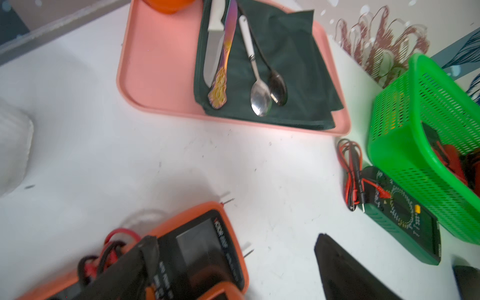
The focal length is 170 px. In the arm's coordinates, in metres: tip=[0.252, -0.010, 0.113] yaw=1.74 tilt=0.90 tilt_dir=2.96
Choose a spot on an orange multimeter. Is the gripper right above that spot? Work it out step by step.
Orange multimeter: at (205, 244)
Where the gripper would land: (210, 231)
Offset right in the image ≈ -0.003 m
Offset up in the image ≈ -0.009 m
Image right, in the arm's axes = (cos(yaw), sin(yaw)) = (cos(1.74), sin(1.74)) = (-0.168, 0.986)
Image up, in the arm's axes = (-sin(yaw), cos(yaw)) = (-0.986, -0.168)
Move = offset right · image right + offset up · image up = -0.003 · (-0.168, 0.986) + (-0.009) · (-0.986, -0.168) = (0.009, -0.001) m
New position = tip + move = (0.252, -0.010) + (0.009, -0.001) = (0.261, -0.011) m
Distance to move = √(0.009² + (-0.001)²) = 0.009 m
Lined up (within 0.02 m)? 0.009 < 0.02, so yes
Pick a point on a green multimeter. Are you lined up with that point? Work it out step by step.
Green multimeter: at (400, 220)
Where the gripper would land: (210, 231)
Offset right in the image ≈ 0.314 m
Offset up in the image ≈ 0.001 m
Image right, in the arm's axes = (cos(yaw), sin(yaw)) = (cos(1.74), sin(1.74)) = (-0.168, 0.986)
Image up, in the arm's axes = (-sin(yaw), cos(yaw)) = (-0.986, -0.168)
Move = offset right · image right + offset up · image up = 0.314 · (-0.168, 0.986) + 0.001 · (-0.986, -0.168) = (-0.054, 0.309) m
New position = tip + move = (0.252, -0.010) + (-0.054, 0.309) = (0.198, 0.299) m
Distance to move = √((-0.054)² + 0.309²) = 0.314 m
Lined up (within 0.02 m)? 0.314 ≥ 0.02, so no
